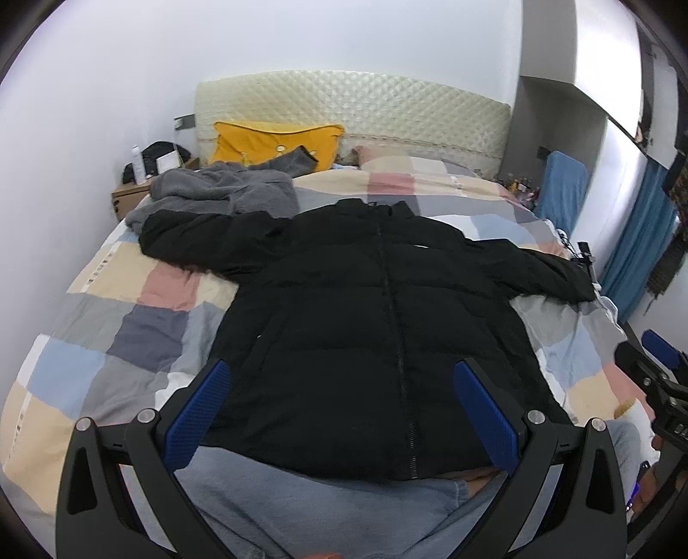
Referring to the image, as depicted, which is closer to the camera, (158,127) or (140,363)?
(140,363)

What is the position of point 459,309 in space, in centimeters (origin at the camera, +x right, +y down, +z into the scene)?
(20.8, 4.6, 43.1)

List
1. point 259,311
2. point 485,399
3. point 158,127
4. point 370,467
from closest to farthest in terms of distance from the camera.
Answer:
point 485,399 → point 370,467 → point 259,311 → point 158,127

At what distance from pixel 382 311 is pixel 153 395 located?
1.328 ft

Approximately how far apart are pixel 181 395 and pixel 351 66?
1487mm

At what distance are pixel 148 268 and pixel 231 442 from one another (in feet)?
1.768

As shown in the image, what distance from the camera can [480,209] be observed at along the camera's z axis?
0.865 meters

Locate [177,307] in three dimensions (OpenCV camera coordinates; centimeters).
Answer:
(-33.6, 4.9, 47.2)

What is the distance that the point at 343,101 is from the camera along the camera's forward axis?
1.087m

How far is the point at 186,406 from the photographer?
7.4 cm

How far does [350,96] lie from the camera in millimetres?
1072

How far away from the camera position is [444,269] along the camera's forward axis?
20.54 inches

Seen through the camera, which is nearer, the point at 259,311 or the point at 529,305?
the point at 259,311

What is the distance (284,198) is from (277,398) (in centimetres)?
59.8

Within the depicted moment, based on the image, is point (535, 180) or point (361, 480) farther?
point (535, 180)

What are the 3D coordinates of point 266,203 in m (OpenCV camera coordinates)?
(-0.203, -0.219, 0.683)

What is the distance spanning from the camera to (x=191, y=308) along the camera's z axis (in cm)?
46.9

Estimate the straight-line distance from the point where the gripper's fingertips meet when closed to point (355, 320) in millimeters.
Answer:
265

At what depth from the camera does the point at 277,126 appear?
109.8 centimetres

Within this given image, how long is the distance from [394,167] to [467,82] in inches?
30.66

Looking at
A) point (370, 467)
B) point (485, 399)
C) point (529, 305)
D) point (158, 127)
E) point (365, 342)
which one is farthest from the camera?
point (158, 127)

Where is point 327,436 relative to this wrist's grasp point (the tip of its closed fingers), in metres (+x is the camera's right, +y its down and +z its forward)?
(-0.014, 0.128, 0.117)

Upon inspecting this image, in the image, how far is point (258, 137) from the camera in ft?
3.517

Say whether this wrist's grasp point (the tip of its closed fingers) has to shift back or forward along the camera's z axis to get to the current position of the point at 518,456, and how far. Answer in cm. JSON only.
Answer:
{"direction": "back", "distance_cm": 7.8}

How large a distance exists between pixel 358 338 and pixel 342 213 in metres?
0.407

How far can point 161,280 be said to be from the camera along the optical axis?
530mm

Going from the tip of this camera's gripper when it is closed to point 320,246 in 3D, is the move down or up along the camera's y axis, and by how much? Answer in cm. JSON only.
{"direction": "up", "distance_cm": 12.0}
